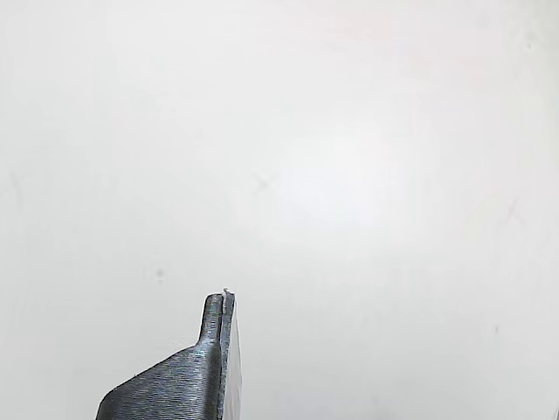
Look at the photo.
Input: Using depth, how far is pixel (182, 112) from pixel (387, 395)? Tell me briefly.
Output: Just about 14.1 centimetres.
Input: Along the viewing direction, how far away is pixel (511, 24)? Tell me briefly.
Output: 29.4 centimetres.
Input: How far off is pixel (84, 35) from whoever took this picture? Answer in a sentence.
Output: I'd estimate 25.8 centimetres.
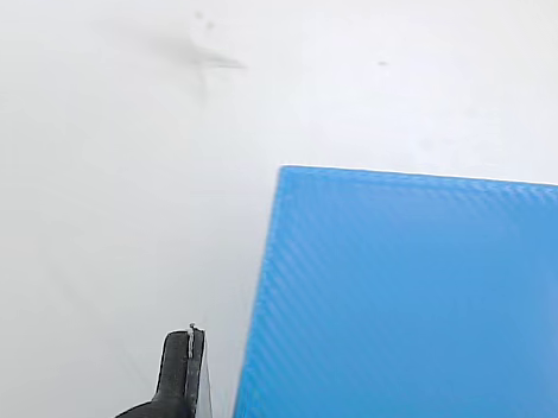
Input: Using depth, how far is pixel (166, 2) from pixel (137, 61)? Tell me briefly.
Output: Just about 1.9 centimetres.
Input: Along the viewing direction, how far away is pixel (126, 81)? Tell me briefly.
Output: 20.3 centimetres.
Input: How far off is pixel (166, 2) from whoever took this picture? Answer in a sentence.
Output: I'd estimate 21.0 centimetres.
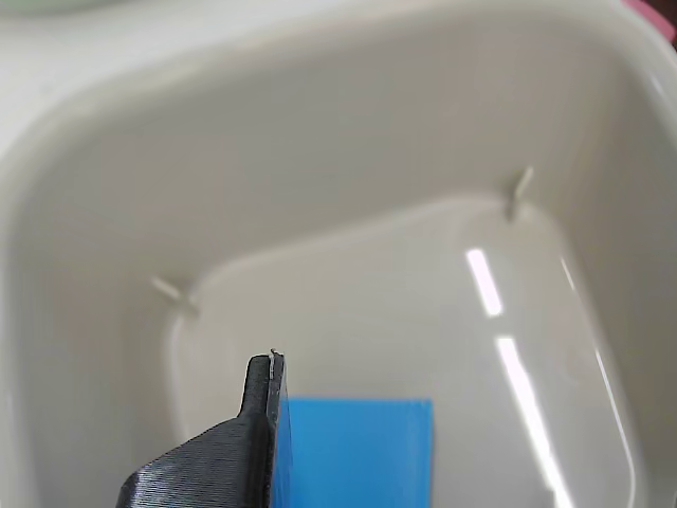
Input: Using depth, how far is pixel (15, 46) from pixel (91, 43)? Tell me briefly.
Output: Just about 4.7 centimetres.
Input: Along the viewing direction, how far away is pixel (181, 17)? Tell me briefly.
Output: 29.9 centimetres.
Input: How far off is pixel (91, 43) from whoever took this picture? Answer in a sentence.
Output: I'd estimate 30.1 centimetres.
